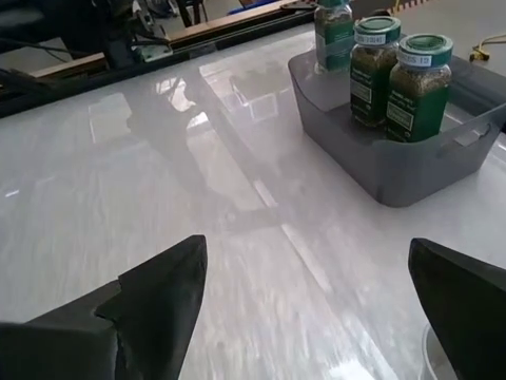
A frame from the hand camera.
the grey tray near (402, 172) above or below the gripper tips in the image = above
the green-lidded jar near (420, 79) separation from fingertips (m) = 0.252
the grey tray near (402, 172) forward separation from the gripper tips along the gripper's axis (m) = 0.171
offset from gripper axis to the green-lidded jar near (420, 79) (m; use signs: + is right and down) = +0.116, -0.043
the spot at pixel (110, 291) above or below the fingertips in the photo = below
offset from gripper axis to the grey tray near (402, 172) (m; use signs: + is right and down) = +0.092, +0.027
